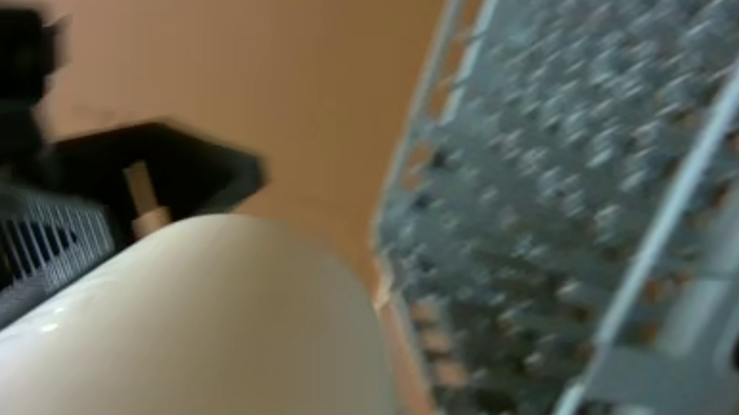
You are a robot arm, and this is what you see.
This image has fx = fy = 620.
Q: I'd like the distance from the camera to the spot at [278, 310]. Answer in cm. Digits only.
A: 9.3
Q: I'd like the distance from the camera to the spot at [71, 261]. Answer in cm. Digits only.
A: 22.6
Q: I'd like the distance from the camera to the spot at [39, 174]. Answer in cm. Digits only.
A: 29.2
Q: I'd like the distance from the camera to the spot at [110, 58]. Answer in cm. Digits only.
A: 84.4
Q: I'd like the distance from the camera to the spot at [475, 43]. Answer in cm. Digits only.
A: 71.6
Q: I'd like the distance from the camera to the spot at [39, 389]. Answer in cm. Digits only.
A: 6.7
